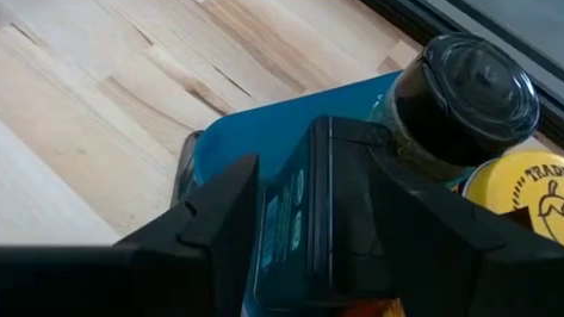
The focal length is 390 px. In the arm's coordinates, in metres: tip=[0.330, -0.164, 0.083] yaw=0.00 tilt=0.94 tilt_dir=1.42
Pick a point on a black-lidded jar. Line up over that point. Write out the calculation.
Black-lidded jar: at (465, 97)
Going straight down, the gripper lands at: (299, 195)
Offset right in the image ≈ 0.047 m
Offset up in the image ≈ 0.026 m
Image right, in the arm's axes = (cos(yaw), sin(yaw)) = (cos(0.00), sin(0.00)) = (1.000, 0.000)
Image up, in the arm's axes = (-sin(yaw), cos(yaw)) = (0.000, 1.000)
Move = offset right × image right + offset up × image up = 0.047 × (1.000, 0.000) + 0.026 × (0.000, 1.000) = (0.047, 0.026) m
Target = tip + move = (0.330, -0.164) + (0.047, 0.026) = (0.377, -0.138) m
Distance to move = √(0.047² + 0.026²) = 0.054 m
Lined up to begin with (within 0.02 m)? 0.054 ≥ 0.02, so no
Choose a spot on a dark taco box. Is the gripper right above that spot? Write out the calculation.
Dark taco box: at (315, 204)
Going straight down, the gripper lands at: (299, 195)
Offset right in the image ≈ 0.004 m
Offset up in the image ≈ -0.004 m
Image right, in the arm's axes = (cos(yaw), sin(yaw)) = (cos(0.00), sin(0.00)) = (1.000, 0.000)
Image up, in the arm's axes = (-sin(yaw), cos(yaw)) = (0.000, 1.000)
Move = offset right × image right + offset up × image up = 0.004 × (1.000, 0.000) + (-0.004) × (0.000, 1.000) = (0.004, -0.004) m
Target = tip + move = (0.330, -0.164) + (0.004, -0.004) = (0.334, -0.168) m
Distance to move = √(0.004² + (-0.004)²) = 0.006 m
Lined up (within 0.02 m)? 0.006 < 0.02, so yes
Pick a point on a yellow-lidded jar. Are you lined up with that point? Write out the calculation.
Yellow-lidded jar: at (549, 204)
Going straight down, the gripper lands at: (299, 195)
Offset right in the image ≈ 0.062 m
Offset up in the image ≈ -0.009 m
Image right, in the arm's axes = (cos(yaw), sin(yaw)) = (cos(0.00), sin(0.00)) = (1.000, 0.000)
Image up, in the arm's axes = (-sin(yaw), cos(yaw)) = (0.000, 1.000)
Move = offset right × image right + offset up × image up = 0.062 × (1.000, 0.000) + (-0.009) × (0.000, 1.000) = (0.062, -0.009) m
Target = tip + move = (0.330, -0.164) + (0.062, -0.009) = (0.392, -0.173) m
Distance to move = √(0.062² + (-0.009)²) = 0.063 m
Lined up (within 0.02 m)? 0.063 ≥ 0.02, so no
